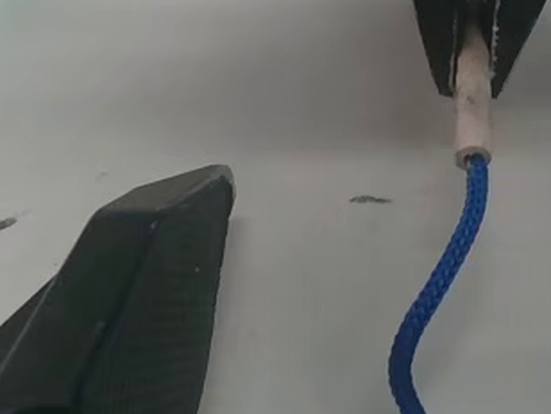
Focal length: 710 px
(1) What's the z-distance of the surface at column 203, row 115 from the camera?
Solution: The depth is 131 mm.
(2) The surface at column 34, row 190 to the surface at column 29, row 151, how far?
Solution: Straight line: 11 mm.
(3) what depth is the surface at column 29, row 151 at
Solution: That's 136 mm.
